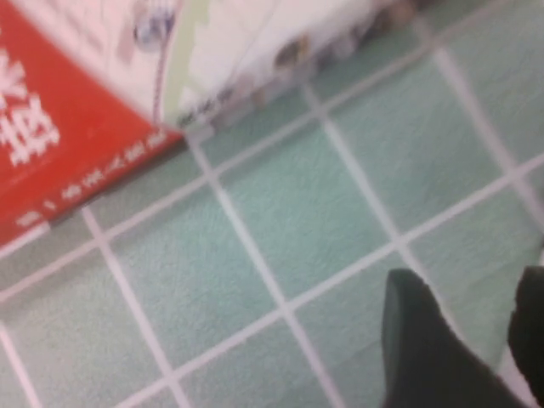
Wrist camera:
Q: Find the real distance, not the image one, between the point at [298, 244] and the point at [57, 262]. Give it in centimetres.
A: Roughly 8 cm
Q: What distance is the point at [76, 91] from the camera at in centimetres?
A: Roughly 15 cm
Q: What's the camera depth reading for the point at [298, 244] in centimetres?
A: Roughly 16 cm
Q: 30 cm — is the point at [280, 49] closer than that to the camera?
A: Yep
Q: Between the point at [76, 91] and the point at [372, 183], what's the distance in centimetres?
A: Roughly 9 cm
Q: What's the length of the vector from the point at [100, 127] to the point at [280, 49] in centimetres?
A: Roughly 6 cm
